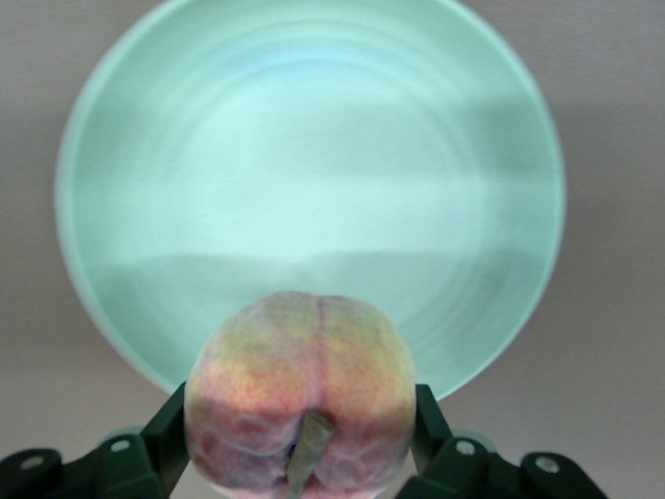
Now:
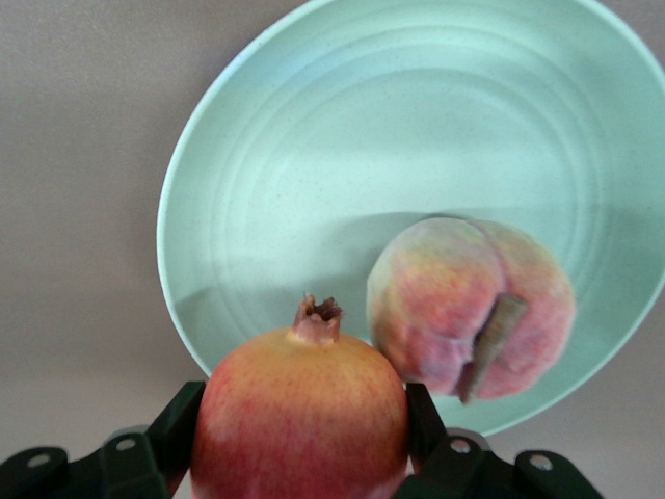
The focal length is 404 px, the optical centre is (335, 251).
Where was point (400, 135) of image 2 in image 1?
[306, 120]
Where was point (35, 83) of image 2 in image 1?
out of view
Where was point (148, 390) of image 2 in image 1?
[72, 363]
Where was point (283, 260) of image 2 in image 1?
[198, 236]
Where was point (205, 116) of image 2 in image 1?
[110, 90]
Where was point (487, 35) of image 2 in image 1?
[381, 29]
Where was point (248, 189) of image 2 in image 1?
[162, 165]
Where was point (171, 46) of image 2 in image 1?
[88, 26]
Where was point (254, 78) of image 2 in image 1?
[158, 58]
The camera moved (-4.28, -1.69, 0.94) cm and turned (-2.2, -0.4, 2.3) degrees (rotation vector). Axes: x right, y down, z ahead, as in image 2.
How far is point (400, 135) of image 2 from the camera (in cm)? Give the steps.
Same point in image 1: (306, 120)
Lens distortion: small
Corrected for the turn = (306, 120) rotated by (2.2, 0.4, -2.3) degrees = (303, 104)
Shift in x = 303 − 400 = -97 px
Pixels from centre = 303 − 335 = -32 px
Depth = (focal length × move right − pixels from centre × move ahead) ÷ shift = (404 × (-4.28) − (-32) × 0.94) ÷ (-97) = (-1729.12 − (-30.08)) ÷ (-97) = -1699.04 ÷ (-97) = 17.5 cm
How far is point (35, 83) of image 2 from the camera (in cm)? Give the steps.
Same point in image 1: out of view, so can't triangulate
Estimated depth ≈ 15.8 cm
